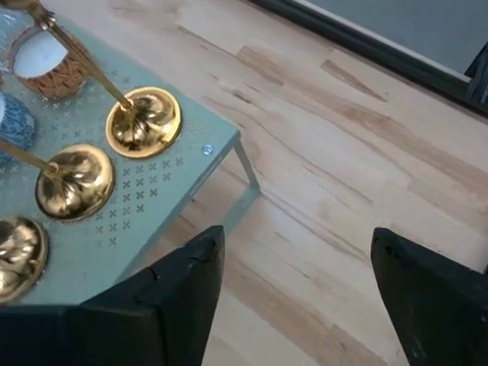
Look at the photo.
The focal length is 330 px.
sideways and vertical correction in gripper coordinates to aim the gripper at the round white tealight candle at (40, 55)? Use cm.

20.6 centimeters to the left, 6.2 centimeters up

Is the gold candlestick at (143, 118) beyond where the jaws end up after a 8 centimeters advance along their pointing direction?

yes

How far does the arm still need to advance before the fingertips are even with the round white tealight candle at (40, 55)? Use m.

about 0.205 meters

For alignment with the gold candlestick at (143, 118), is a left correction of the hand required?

yes

